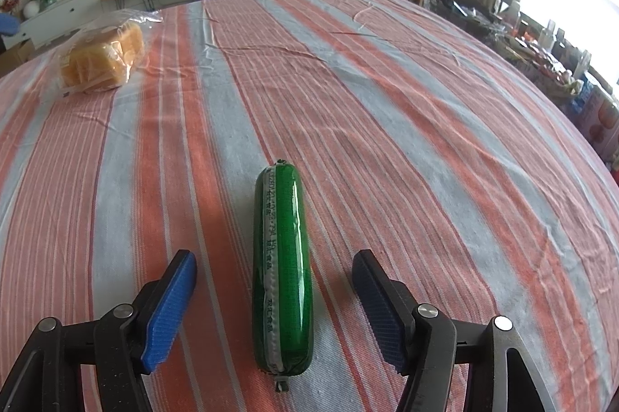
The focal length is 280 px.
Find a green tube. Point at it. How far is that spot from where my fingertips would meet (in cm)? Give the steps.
Where the fingertips would meet: at (274, 259), depth ≈ 12.9 cm
Green tube: at (281, 264), depth ≈ 9.9 cm
Ahead = object depth − fingertip depth = 9.9 − 12.9 = -3.0 cm
Right of the fingertips ≈ 0.2 cm
Down from the fingertips ≈ -0.7 cm
Distance = √(ahead² + right² + down²) = √((-3.0)² + 0.2² + (-0.7)²) = 3.1 cm
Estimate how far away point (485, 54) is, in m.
0.296
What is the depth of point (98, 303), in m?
0.109
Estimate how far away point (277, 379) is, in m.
0.086
